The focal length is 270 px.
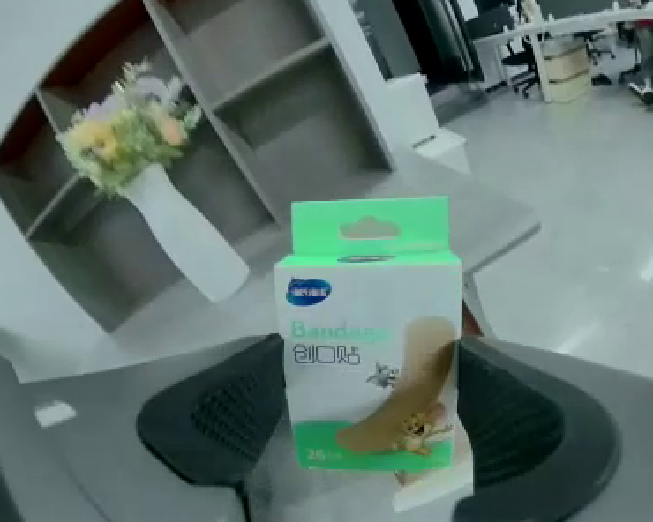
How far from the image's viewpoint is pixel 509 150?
60.77 inches

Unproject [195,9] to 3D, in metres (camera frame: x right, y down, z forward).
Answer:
(-0.302, -0.501, 0.384)

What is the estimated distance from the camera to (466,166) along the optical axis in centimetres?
88.2

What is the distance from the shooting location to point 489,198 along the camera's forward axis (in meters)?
0.28

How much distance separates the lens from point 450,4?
167.1 cm

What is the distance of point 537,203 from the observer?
1.08 meters

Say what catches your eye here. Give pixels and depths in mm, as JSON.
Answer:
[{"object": "bandage box", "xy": [369, 313], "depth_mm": 92}]

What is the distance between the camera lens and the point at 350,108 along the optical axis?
52.1 cm

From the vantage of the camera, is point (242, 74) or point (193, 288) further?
point (193, 288)

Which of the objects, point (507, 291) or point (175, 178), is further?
point (507, 291)

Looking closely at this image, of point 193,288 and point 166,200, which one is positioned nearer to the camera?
point 166,200

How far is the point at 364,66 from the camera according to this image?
47.7cm

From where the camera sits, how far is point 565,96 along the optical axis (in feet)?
4.90

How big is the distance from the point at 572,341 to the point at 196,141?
1200 mm

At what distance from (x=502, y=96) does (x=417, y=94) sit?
2.67 m

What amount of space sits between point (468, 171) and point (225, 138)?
2.881ft

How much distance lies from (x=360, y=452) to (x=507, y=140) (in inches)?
92.34

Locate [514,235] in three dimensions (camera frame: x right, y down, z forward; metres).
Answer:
(0.186, -0.020, 0.224)
